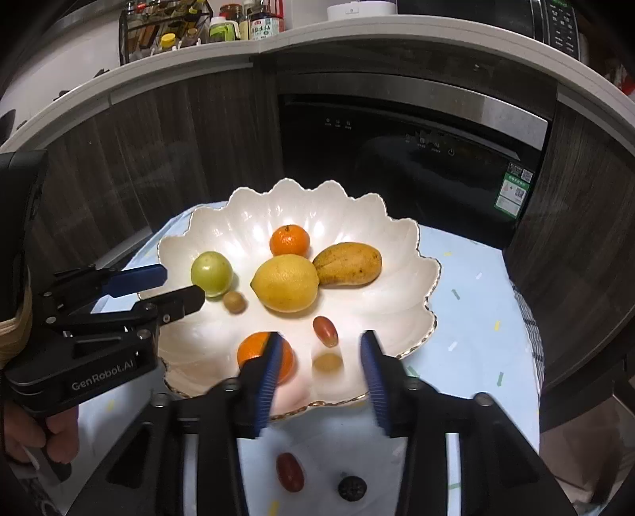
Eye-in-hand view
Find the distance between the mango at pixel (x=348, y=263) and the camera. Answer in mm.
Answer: 243 mm
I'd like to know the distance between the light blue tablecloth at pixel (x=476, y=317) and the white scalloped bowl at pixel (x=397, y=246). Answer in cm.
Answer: 12.2 cm
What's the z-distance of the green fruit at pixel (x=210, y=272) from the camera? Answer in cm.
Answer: 22.9 cm
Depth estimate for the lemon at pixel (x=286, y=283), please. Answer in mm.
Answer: 209 mm
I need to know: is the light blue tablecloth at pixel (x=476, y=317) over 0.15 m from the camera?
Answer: yep
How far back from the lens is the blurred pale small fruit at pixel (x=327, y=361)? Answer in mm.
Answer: 200 mm
